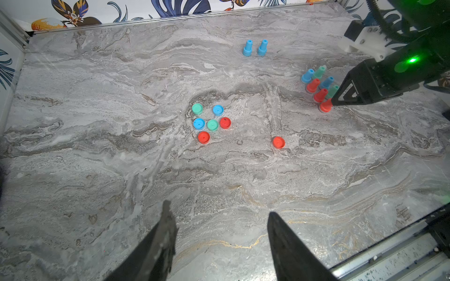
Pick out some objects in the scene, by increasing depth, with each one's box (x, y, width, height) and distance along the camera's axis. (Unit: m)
1. red round cap: [198, 131, 12, 13], 0.350 m
2. red round cap: [273, 136, 12, 13], 0.362 m
3. blue round cap: [193, 118, 12, 12], 0.365 m
4. green round cap: [207, 119, 12, 13], 0.366 m
5. red round cap: [220, 117, 11, 12], 0.372 m
6. green round cap: [192, 103, 11, 12], 0.382 m
7. blue round cap: [213, 105, 11, 11], 0.386 m
8. red round cap: [319, 98, 14, 15], 0.402 m
9. green round cap: [325, 85, 14, 14], 0.403 m
10. red round cap: [306, 78, 14, 15], 0.425 m
11. blue round cap: [319, 76, 15, 13], 0.425 m
12. green round cap: [313, 65, 13, 14], 0.436 m
13. blue round cap: [301, 69, 14, 15], 0.439 m
14. blue round cap: [243, 40, 10, 16], 0.472 m
15. blue round cap: [258, 39, 10, 17], 0.476 m

